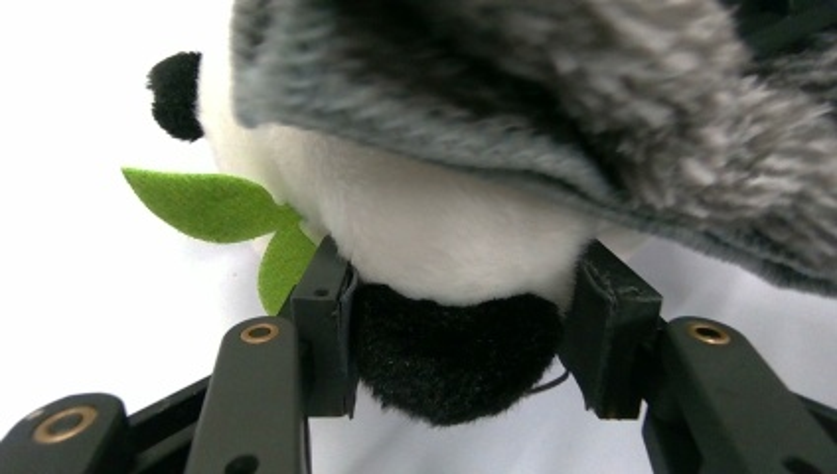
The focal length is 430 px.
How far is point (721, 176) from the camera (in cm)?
7.1
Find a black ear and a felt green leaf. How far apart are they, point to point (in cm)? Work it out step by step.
Black ear: at (451, 360), depth: about 8.2 cm
Felt green leaf: at (220, 208), depth: about 9.9 cm
Gap in the image plane: about 6.0 cm
Depth gap = 9.9 - 8.2 = 1.7 cm
Distance = sqrt(gap in the image plane^2 + depth gap^2) = sqrt(6.0^2 + 1.7^2) = 6.2 cm
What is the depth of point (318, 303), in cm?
7.2
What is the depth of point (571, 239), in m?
0.08
